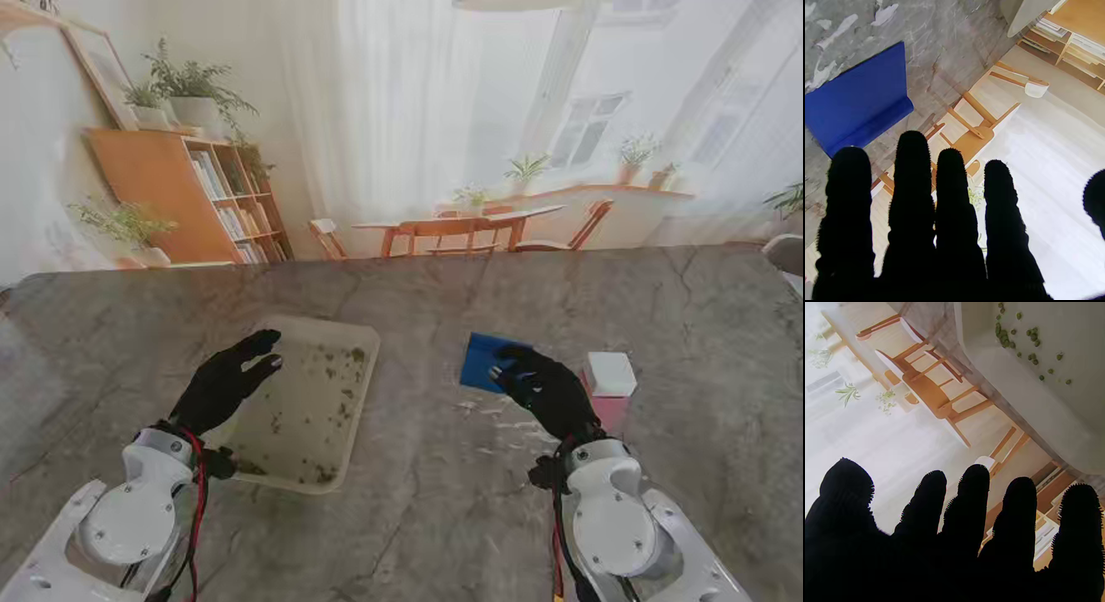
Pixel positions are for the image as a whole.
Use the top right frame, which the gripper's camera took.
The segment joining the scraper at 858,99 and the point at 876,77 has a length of 2.7 cm.
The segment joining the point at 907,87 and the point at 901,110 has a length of 3.8 cm.
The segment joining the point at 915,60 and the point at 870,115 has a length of 8.1 cm.
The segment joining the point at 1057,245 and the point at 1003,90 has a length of 35.4 cm.
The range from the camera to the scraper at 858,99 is 22.9 cm.
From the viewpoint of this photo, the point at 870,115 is 26.0 cm away.
